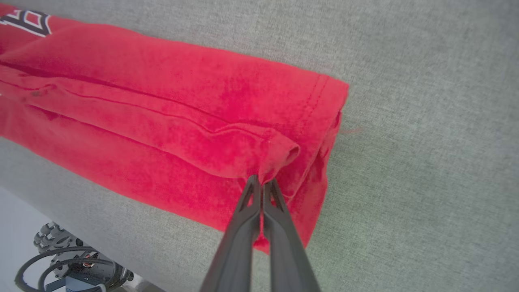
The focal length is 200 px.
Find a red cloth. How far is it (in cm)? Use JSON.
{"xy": [166, 117], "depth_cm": 13.0}
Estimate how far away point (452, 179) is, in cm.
11.6
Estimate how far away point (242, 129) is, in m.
0.12
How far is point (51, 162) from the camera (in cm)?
18.2
